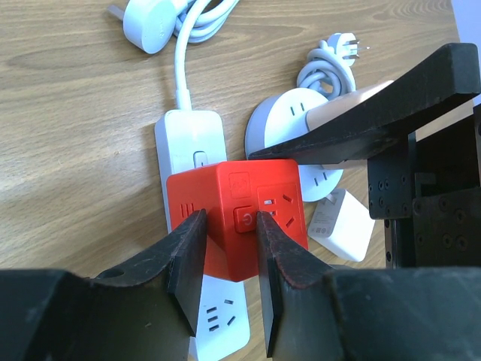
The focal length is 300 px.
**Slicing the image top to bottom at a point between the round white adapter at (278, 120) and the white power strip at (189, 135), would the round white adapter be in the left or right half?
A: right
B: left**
A: right

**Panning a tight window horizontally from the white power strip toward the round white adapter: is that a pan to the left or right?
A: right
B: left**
A: right

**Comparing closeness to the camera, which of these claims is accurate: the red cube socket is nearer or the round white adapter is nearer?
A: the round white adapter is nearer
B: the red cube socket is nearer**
B: the red cube socket is nearer

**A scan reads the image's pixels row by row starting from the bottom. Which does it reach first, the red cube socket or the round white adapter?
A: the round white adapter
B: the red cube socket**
B: the red cube socket

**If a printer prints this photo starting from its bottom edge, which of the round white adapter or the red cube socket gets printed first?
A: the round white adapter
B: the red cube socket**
B: the red cube socket

